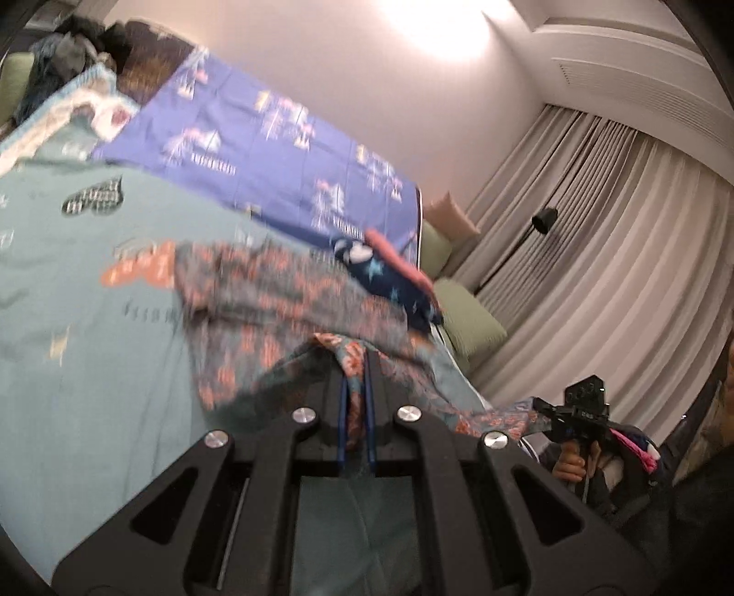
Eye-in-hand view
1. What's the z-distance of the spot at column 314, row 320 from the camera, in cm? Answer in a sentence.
The spot at column 314, row 320 has a depth from the camera of 40.0 centimetres.
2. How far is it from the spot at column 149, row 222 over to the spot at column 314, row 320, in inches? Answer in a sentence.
Measured point to point, the spot at column 149, row 222 and the spot at column 314, row 320 are 13.9 inches apart.
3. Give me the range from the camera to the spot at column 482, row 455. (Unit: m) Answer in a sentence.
In camera coordinates, the spot at column 482, row 455 has a depth of 0.069 metres.
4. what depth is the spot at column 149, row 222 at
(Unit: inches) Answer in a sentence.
Relative to the camera, the spot at column 149, row 222 sits at a depth of 15.7 inches.
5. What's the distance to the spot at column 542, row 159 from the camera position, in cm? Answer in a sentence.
From the lens, the spot at column 542, row 159 is about 149.6 centimetres away.
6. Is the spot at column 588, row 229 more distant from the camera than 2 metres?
No
